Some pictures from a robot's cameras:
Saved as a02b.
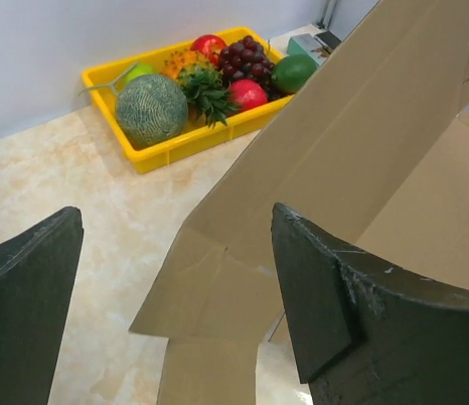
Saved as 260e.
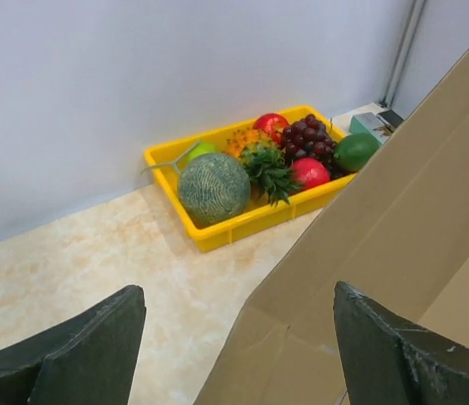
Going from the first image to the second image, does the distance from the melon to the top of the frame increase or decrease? increase
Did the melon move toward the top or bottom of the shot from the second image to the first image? top
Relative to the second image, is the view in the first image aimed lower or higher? lower
